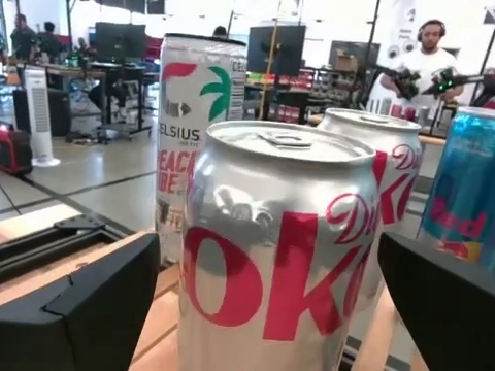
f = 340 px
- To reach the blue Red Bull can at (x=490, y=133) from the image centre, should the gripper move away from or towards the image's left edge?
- away from
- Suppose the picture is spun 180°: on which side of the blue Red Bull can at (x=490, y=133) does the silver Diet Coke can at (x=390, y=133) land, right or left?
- right
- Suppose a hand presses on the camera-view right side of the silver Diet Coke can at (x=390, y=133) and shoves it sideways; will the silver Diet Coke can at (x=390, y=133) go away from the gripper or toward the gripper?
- toward the gripper
